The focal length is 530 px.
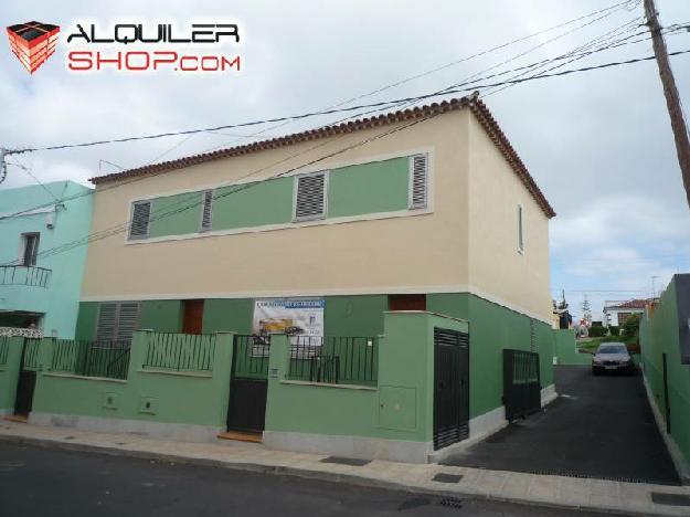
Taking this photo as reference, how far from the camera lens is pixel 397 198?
40.5ft

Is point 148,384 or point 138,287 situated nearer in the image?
point 148,384

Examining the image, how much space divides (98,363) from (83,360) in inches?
21.3

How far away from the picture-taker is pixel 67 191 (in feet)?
56.6

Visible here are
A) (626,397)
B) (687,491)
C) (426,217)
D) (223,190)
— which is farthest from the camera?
(626,397)

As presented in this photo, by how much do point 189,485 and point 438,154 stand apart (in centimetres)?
829

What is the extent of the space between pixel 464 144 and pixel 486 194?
1662 mm

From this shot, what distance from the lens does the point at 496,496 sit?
7324 millimetres

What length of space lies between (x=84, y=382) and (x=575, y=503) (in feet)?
36.6

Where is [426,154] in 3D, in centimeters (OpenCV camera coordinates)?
(186, -237, 1216)

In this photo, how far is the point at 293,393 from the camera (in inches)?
411

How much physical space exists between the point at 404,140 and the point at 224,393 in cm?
695

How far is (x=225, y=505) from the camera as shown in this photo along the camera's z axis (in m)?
6.72

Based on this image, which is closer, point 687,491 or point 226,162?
point 687,491

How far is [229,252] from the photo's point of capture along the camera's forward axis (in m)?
14.7

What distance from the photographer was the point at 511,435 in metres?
12.1

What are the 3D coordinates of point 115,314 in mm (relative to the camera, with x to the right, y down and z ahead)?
(-7037, 1709, 16391)

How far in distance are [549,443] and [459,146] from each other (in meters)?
6.56

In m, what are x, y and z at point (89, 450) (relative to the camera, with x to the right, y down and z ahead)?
(-5.09, 3.82, 10.68)

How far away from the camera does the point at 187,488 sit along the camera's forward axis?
24.9 ft

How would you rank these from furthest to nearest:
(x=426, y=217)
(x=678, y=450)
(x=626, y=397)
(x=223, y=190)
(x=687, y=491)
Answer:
1. (x=626, y=397)
2. (x=223, y=190)
3. (x=426, y=217)
4. (x=678, y=450)
5. (x=687, y=491)

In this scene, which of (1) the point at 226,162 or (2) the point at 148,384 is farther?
(1) the point at 226,162

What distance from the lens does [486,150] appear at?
13055 mm
